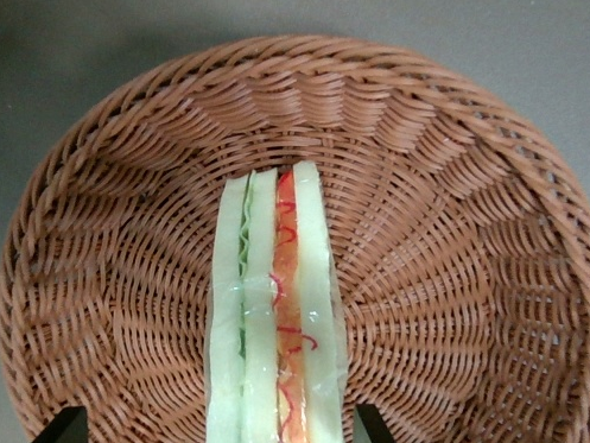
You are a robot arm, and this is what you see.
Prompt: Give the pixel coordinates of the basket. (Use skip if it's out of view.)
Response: (461, 285)

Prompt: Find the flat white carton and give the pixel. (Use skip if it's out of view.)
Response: skip

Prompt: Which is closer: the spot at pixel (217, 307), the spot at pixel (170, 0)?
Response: the spot at pixel (217, 307)

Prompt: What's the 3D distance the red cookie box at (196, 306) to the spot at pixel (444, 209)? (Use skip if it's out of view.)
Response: skip

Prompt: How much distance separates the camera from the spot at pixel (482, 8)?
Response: roughly 23.0 cm

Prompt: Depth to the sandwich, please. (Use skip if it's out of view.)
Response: roughly 17.3 cm

